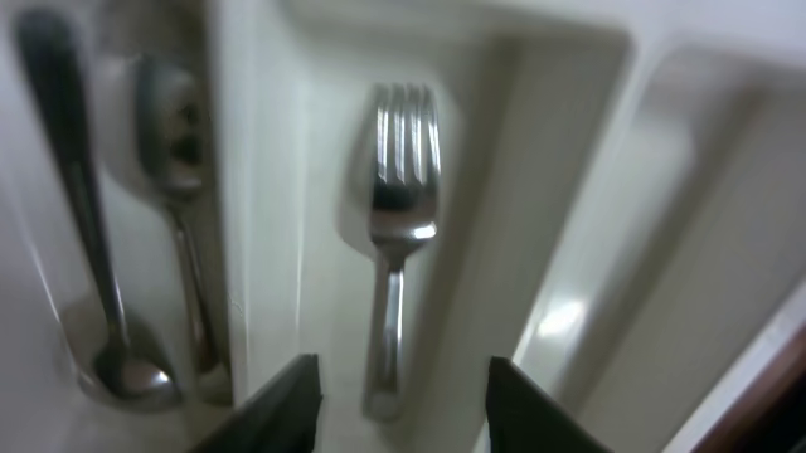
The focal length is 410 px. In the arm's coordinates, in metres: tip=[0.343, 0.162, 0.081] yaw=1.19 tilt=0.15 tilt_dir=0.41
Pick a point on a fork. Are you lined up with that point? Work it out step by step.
Fork: at (407, 159)
Going straight down, the gripper lands at: (378, 210)
Error right in the picture ~ 0.012 m
Error up in the picture ~ 0.020 m
Picture right, in the arm's axes = (cos(yaw), sin(yaw)) = (cos(1.19), sin(1.19)) = (0.372, 0.928)
Picture up, in the arm's axes = (-sin(yaw), cos(yaw)) = (-0.928, 0.372)
Move = error right * picture right + error up * picture up = 0.012 * (0.372, 0.928) + 0.020 * (-0.928, 0.372) = (-0.014, 0.019) m
Goal = tip + move = (0.343, 0.162) + (-0.014, 0.019) = (0.329, 0.181) m
Length of the move = sqrt((-0.014)**2 + 0.019**2) = 0.024 m
Lined up (within 0.02 m)? 0.024 >= 0.02, so no
